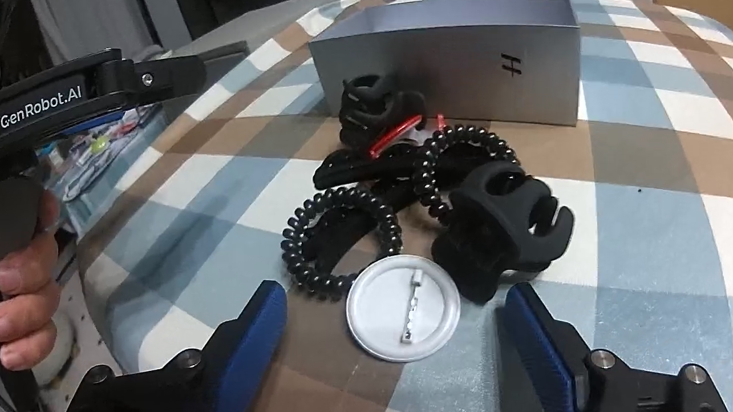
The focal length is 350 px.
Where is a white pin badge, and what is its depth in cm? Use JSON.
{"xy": [403, 309], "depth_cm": 12.4}
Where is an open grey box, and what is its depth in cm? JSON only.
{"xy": [446, 70], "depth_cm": 20.8}
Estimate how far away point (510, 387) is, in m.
0.098
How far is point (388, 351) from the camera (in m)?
0.114
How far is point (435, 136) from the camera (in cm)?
16.1
